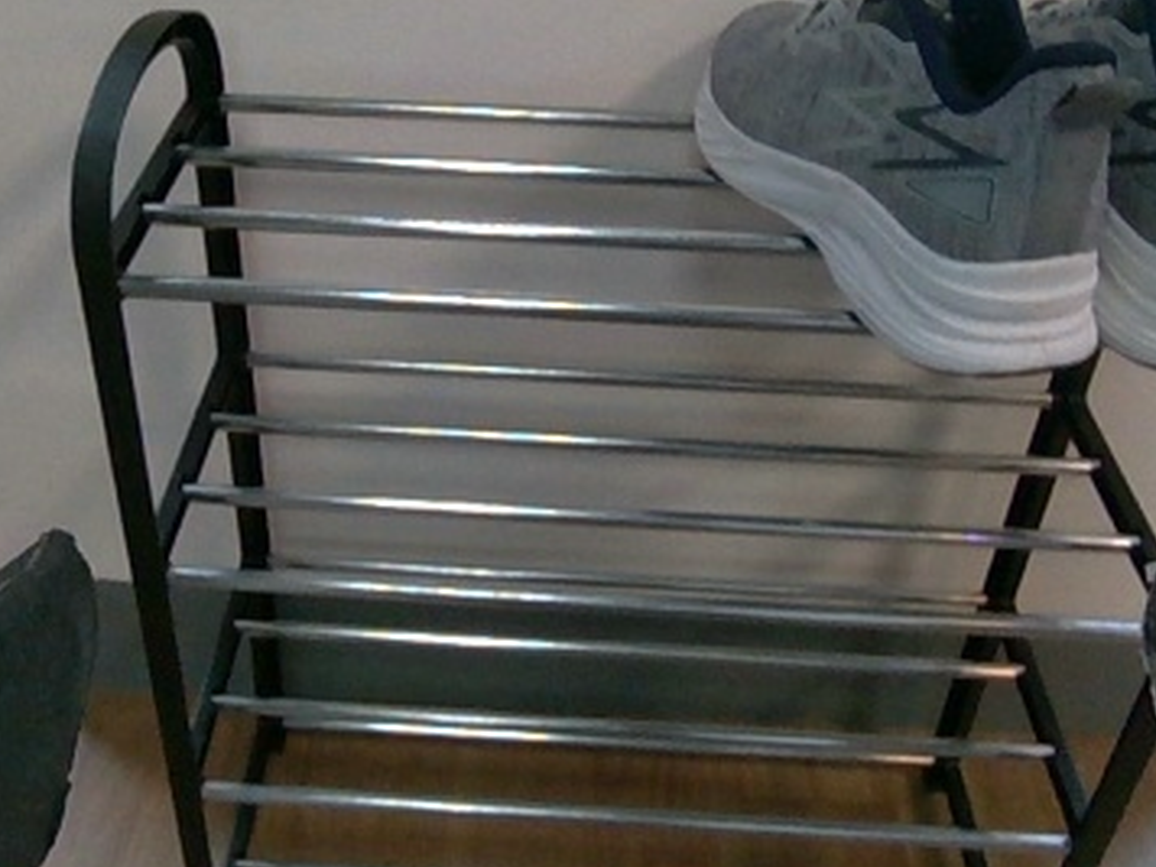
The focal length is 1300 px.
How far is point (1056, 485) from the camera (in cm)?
74.3
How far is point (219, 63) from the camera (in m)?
0.558
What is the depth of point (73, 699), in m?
0.095
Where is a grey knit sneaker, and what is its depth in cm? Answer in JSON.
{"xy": [930, 144], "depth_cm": 40.4}
